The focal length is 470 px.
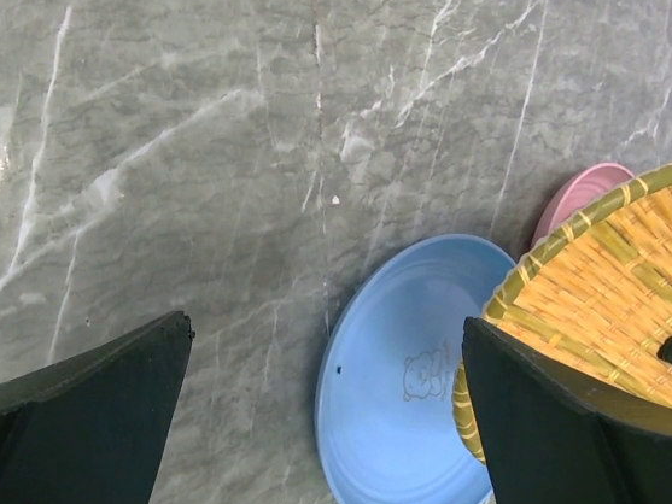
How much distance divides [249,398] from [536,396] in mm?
192

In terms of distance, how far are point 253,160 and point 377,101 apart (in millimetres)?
91

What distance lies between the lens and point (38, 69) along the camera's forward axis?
195 millimetres

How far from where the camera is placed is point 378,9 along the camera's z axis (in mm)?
288

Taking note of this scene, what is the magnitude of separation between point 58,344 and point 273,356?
105 mm

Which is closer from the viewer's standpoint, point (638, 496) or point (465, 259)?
point (638, 496)

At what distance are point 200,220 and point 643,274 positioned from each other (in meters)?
0.206

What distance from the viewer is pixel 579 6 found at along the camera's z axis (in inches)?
15.90

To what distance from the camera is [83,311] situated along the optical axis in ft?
0.684

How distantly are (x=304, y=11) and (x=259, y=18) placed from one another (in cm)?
2.8

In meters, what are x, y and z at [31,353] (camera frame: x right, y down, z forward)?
(-0.129, 0.043, 0.198)

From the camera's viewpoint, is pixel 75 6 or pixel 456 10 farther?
pixel 456 10

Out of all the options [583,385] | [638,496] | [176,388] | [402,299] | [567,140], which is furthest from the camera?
[567,140]

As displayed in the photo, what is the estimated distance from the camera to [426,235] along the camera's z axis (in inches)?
12.61

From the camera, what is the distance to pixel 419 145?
0.312 m

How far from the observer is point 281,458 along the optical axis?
26.7 centimetres

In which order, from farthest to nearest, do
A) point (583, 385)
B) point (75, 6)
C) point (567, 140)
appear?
point (567, 140) → point (75, 6) → point (583, 385)

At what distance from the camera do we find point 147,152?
0.722 ft

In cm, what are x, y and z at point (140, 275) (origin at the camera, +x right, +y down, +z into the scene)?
(-9.1, 1.1, 22.1)

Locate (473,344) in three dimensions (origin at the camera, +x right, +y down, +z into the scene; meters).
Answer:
(0.040, 0.027, 0.135)

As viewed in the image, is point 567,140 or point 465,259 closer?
point 465,259

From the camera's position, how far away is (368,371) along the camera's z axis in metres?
0.293

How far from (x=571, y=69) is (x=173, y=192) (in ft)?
1.160
